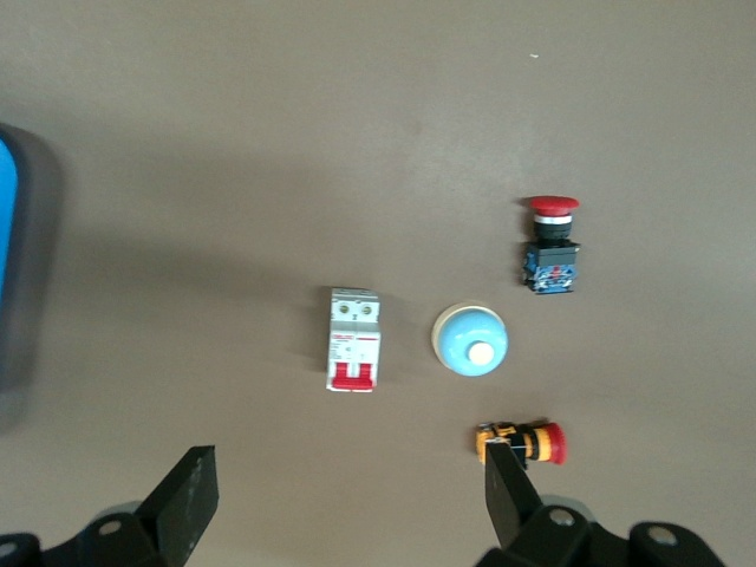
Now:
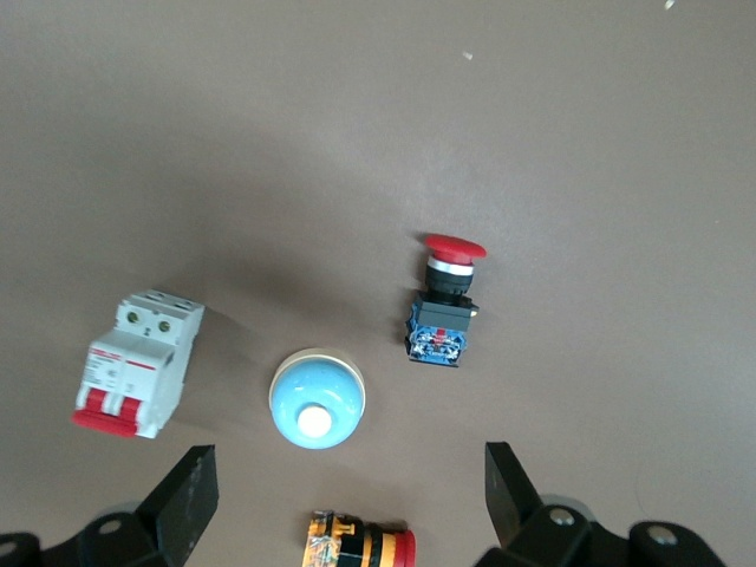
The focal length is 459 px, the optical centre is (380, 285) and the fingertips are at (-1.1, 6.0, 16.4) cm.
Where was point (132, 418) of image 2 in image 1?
[368, 377]
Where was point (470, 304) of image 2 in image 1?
[572, 243]
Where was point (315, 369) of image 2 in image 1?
[469, 317]
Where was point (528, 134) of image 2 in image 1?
[590, 103]
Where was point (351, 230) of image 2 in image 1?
[470, 210]
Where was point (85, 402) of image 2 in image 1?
[335, 372]
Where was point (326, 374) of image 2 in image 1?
[478, 319]
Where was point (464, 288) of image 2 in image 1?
[567, 233]
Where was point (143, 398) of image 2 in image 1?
[372, 362]
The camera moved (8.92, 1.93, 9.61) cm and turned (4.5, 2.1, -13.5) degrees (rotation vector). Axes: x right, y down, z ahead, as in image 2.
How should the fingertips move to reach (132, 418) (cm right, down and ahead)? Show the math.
Same point in image 1: (368, 377)
Lens distortion: small
With the camera's turn undone = (368, 377) rotated by (-4.5, -2.1, 13.5) degrees = (325, 408)
Shift in x = 325 - 132 = 193 px
Pixels from centre = 325 - 380 = -55 px
Depth = (focal length * move right - pixels from centre * move ahead) / shift = (459 * 8.92 - (-55) * 9.61) / 193 = (4094.28 - (-528.55)) / 193 = 4622.83 / 193 = 24.0 cm
Right of the camera: about -13.2 cm
Down from the camera: about 7.0 cm
From the fingertips = (right, down, depth) - fingertips = (-13.2, 7.0, 24.0) - (-1.1, 6.0, 16.4) = (-12.1, 1.0, 7.6) cm
Between the fingers? no
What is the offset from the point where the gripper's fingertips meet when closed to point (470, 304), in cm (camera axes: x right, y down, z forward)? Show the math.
Same point in image 1: (572, 243)
Lens distortion: small
With the camera's turn undone = (572, 243) rotated by (-4.5, -2.1, 13.5) degrees = (553, 322)
Shift in x = 553 - 470 = 83 px
Pixels from centre = 553 - 380 = 173 px
Depth = (focal length * move right - pixels from centre * move ahead) / shift = (459 * 8.92 - 173 * 9.61) / 83 = (4094.28 - 1662.53) / 83 = 2431.75 / 83 = 29.3 cm
Right of the camera = (x - centre x) * depth / focal length = (470 - 380) * 29.3 / 459 = 5.7 cm
Down from the camera = (y - centre y) * depth / focal length = (304 - 285) * 29.3 / 459 = 1.2 cm
From the fingertips = (right, down, depth) - fingertips = (5.7, 1.2, 29.3) - (-1.1, 6.0, 16.4) = (6.8, -4.8, 12.9) cm
Between the fingers? no
